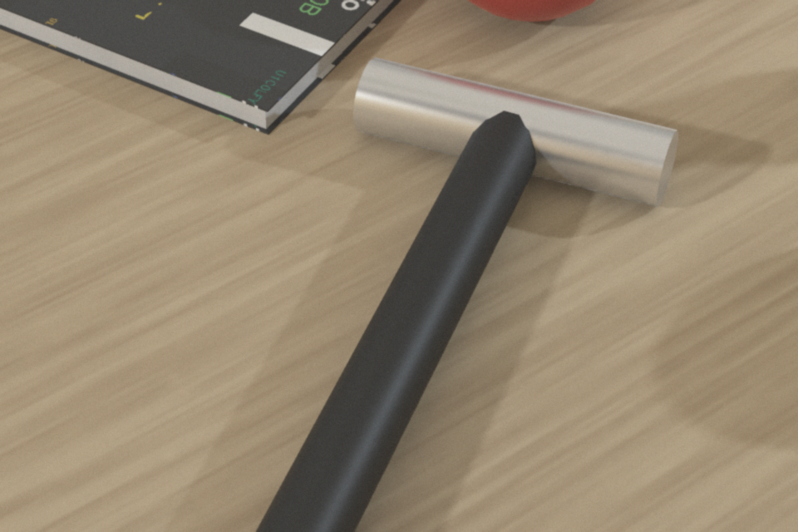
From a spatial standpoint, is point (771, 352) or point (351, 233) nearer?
point (771, 352)

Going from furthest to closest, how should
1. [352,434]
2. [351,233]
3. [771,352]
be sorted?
1. [351,233]
2. [771,352]
3. [352,434]

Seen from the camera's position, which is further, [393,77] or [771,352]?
[393,77]

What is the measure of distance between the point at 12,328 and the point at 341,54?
175mm

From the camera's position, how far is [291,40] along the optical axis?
0.687 m

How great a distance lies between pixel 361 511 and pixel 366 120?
0.570 feet

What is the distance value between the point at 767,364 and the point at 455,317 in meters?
0.100

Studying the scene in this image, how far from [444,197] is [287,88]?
0.296 feet

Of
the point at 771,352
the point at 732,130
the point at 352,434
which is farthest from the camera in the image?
the point at 732,130

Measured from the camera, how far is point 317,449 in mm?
530

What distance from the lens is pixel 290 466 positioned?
55.7 cm

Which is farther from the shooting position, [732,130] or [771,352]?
[732,130]

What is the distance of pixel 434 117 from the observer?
25.30 inches

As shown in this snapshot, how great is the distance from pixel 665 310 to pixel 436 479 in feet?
0.339

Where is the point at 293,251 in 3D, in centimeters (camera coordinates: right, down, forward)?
(-3.5, -0.5, 62.3)

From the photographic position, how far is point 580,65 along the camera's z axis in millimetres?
697

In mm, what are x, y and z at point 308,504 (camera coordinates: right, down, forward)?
(-25, 66, 514)

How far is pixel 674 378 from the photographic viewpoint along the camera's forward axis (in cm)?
58.3

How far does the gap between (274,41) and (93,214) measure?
0.101 meters

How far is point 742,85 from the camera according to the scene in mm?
689

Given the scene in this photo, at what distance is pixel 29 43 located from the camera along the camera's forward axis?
0.704 metres

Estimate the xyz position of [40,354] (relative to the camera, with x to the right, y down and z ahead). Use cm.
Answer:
(-11.3, 2.8, 58.9)

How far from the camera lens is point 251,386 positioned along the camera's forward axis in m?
0.580
